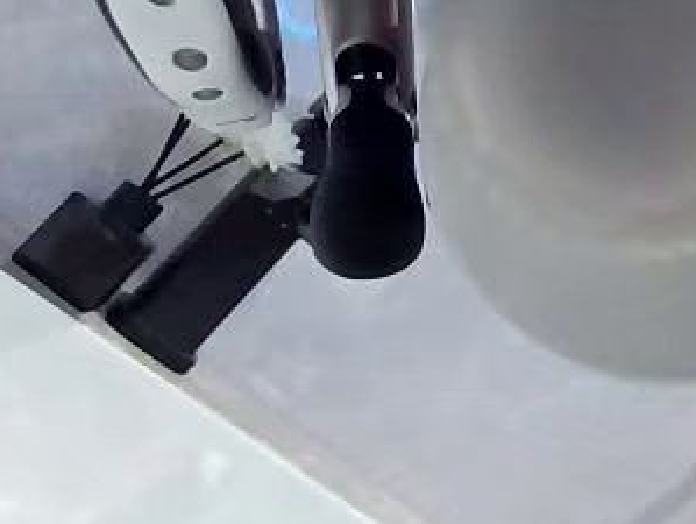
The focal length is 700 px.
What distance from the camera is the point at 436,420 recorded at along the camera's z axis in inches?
19.64

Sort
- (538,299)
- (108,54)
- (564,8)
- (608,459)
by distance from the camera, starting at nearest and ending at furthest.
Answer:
(564,8) → (538,299) → (108,54) → (608,459)

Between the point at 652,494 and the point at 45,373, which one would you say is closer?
the point at 45,373

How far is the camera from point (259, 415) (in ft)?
1.526

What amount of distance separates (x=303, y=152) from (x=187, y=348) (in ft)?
0.357

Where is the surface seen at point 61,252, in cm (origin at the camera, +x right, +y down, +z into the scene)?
(-11.8, -0.6, 33.7)

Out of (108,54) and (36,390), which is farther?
(108,54)

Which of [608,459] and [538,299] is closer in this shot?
[538,299]

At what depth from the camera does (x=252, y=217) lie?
374 mm

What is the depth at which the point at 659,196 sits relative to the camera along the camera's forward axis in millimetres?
70

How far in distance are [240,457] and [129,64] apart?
8.45 inches

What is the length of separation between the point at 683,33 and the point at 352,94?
11.4 cm

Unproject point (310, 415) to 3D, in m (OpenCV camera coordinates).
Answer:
(-0.021, 0.096, 0.476)

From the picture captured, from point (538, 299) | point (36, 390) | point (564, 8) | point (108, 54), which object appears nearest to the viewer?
point (564, 8)

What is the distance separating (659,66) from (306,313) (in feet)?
1.331

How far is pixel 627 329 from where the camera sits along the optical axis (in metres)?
0.086

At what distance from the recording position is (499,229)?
84 millimetres

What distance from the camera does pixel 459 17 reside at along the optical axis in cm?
6.8

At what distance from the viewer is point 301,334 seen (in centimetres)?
46.2

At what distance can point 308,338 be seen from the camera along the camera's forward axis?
1.522ft

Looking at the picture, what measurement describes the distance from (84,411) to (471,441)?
278 mm

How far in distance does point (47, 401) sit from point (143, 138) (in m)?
0.158

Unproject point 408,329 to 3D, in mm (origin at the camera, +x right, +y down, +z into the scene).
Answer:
(40, 45, 479)
